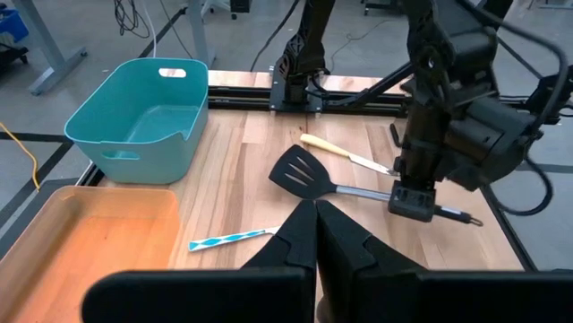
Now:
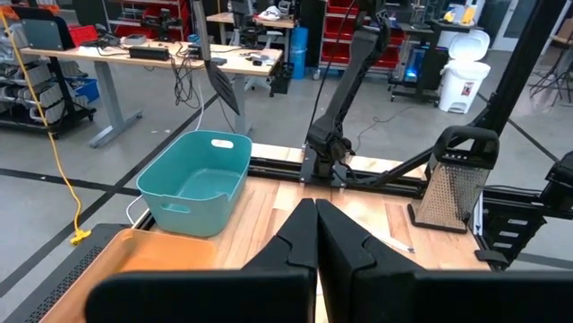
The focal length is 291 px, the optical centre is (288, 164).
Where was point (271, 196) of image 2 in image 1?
[239, 130]
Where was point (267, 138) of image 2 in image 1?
[233, 66]
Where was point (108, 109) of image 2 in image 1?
[43, 48]
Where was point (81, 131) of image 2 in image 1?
[15, 77]
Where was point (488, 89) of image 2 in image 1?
out of view
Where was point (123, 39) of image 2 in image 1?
out of view
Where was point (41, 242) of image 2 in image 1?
[0, 204]
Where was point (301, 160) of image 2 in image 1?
[269, 85]
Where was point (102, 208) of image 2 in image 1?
[62, 161]
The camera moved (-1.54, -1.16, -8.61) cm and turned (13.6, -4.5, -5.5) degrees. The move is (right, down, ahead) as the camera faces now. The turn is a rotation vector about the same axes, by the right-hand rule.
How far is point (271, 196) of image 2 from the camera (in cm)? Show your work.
Match in image 1: (239, 130)
Lens distortion: small
Without the rotation = (239, 130) rotated by (-13.6, 4.5, 5.5) degrees = (262, 196)
Shift in x = 262 - 271 = -9 px, too small to triangulate
Depth by eye ≈ 74.4 cm
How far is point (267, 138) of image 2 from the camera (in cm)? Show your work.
Match in image 1: (233, 66)
Lens distortion: small
Without the rotation = (233, 66) rotated by (-13.6, 4.5, 5.5) degrees = (264, 136)
Shift in x = 264 - 267 = -3 px, too small to triangulate
Depth by eye ≈ 280.5 cm
